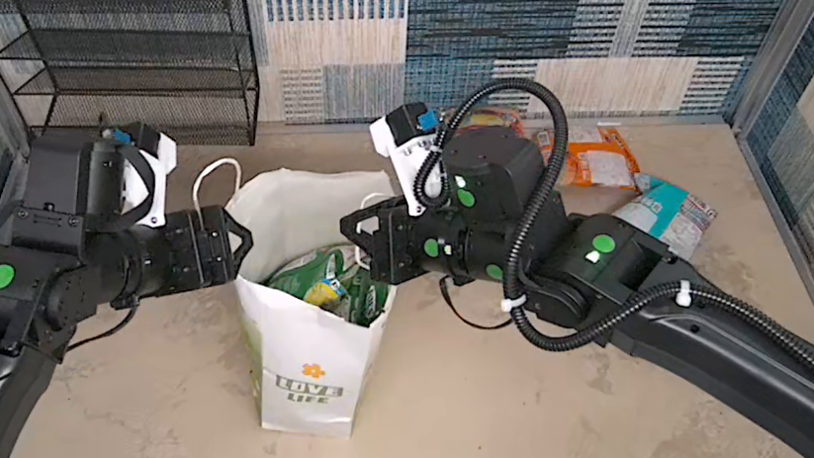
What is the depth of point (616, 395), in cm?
94.2
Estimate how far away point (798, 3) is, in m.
1.081
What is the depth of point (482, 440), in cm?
89.8
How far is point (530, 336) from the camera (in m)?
0.531
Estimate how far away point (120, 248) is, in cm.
56.5
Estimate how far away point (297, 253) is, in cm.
96.8
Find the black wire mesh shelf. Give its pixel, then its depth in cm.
(112, 32), 112.9 cm
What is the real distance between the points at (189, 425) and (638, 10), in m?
0.875
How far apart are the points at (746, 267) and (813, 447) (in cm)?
66.9
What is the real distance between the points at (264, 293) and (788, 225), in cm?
87.6
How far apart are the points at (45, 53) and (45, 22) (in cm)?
4.6
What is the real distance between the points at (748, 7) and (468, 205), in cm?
81.7
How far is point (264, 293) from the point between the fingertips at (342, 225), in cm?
10.3
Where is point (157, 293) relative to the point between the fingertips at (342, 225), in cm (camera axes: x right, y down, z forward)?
-15.2, 5.4, -9.6
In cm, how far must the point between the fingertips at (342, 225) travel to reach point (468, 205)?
19.1
